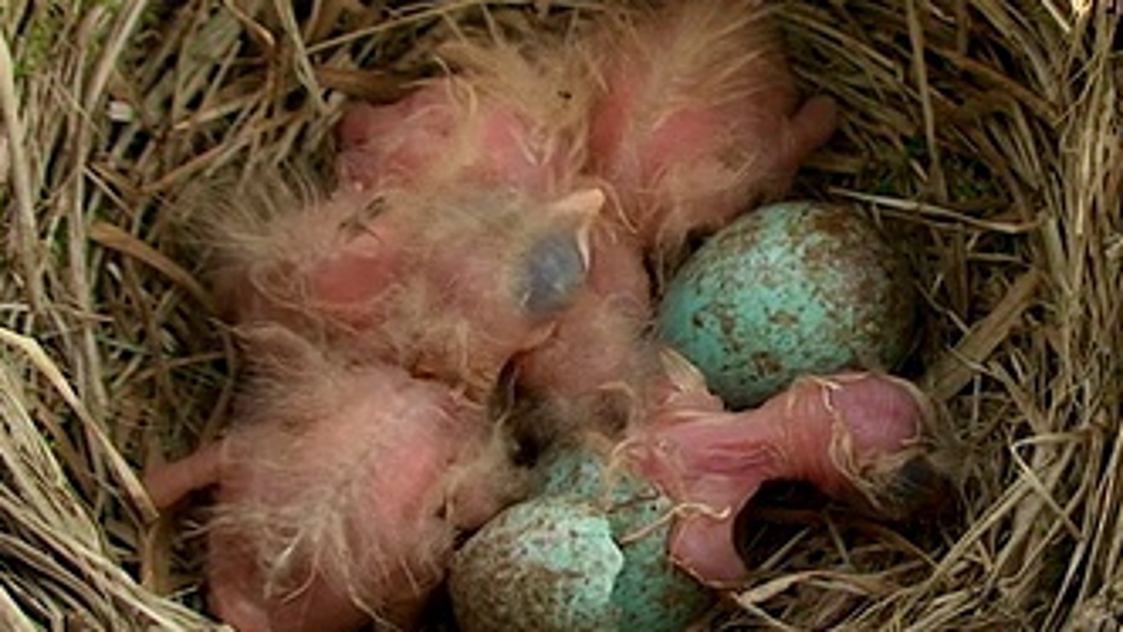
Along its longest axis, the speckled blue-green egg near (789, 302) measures 2.8cm.
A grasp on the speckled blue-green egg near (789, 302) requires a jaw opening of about 1.9cm.
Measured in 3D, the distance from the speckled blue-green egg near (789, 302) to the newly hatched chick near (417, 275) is 4.1cm.
